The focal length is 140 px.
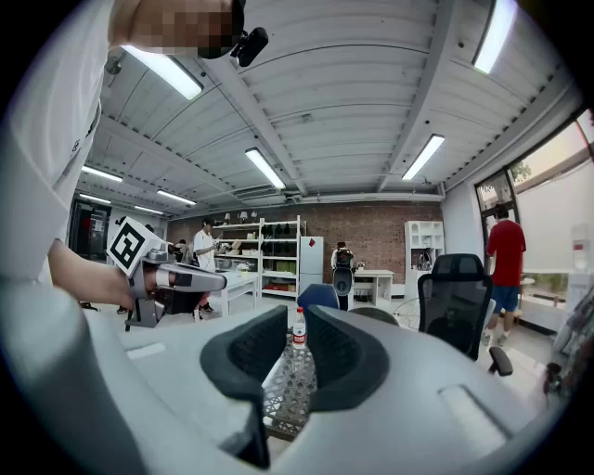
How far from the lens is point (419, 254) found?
9.049 feet

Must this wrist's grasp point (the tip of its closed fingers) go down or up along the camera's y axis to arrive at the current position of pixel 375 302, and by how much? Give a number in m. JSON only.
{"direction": "down", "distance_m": 1.485}

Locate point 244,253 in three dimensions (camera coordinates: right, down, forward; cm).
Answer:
(-140.2, 51.0, 347.9)

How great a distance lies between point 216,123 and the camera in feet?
4.890

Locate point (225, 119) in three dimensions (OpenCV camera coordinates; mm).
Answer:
(-995, -1569, 1438)

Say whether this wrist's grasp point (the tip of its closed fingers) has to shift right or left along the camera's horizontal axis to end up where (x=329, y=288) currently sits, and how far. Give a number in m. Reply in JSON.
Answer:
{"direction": "right", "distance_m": 0.331}

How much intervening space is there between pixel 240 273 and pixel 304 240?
64.60 inches

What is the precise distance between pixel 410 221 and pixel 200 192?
19.001ft

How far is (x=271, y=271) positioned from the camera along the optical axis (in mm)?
3477

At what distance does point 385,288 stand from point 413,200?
2.451m

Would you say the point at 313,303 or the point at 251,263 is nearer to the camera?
the point at 313,303

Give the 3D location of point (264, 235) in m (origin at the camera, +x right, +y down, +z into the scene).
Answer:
(-0.830, 0.023, 3.413)

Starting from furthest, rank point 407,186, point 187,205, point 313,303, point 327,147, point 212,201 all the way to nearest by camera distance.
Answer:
1. point 212,201
2. point 187,205
3. point 407,186
4. point 327,147
5. point 313,303

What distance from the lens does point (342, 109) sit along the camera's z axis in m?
1.352

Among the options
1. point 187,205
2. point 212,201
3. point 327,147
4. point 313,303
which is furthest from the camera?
point 212,201

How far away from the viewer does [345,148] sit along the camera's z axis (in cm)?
211.1

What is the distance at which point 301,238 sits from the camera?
315.0 cm

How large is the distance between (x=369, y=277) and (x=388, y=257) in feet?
2.344

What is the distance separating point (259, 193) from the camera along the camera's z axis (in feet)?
11.354

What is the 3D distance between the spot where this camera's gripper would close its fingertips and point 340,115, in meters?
2.180

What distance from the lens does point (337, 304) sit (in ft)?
4.062

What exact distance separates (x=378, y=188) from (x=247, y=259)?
3934 millimetres

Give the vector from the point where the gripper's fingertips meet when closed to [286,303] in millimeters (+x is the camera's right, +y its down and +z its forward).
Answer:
(-259, 1509, 2810)

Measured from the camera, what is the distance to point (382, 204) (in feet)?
10.946

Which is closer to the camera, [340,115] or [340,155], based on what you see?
[340,115]

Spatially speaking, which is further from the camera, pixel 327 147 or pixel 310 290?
pixel 327 147

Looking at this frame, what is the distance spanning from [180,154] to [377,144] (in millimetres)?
3536
